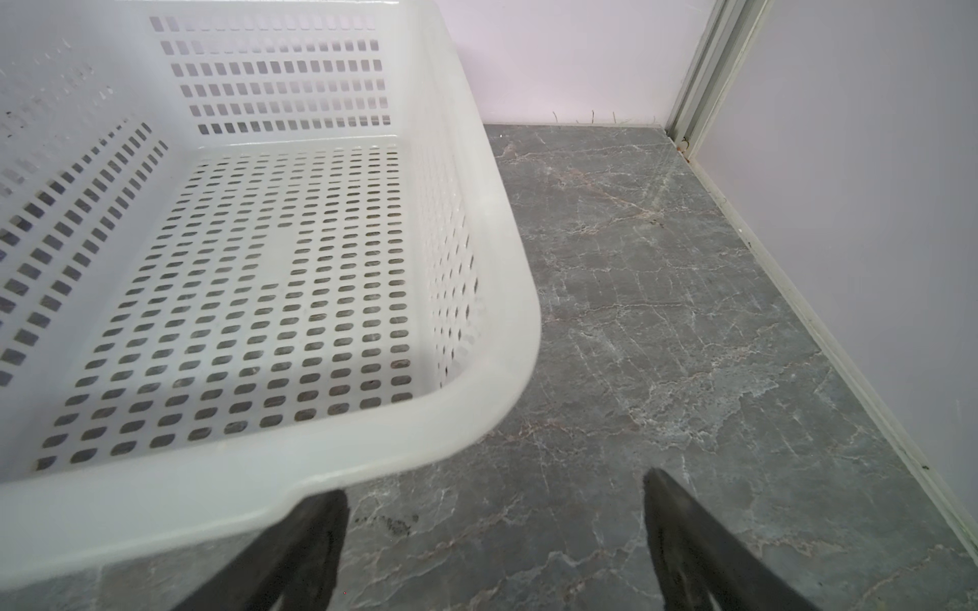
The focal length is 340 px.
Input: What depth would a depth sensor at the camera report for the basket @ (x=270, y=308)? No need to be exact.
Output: 8 inches
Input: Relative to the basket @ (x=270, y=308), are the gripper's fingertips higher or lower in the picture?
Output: lower
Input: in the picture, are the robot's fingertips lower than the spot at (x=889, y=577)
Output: no
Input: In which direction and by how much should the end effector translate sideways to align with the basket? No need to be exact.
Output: 5 inches left
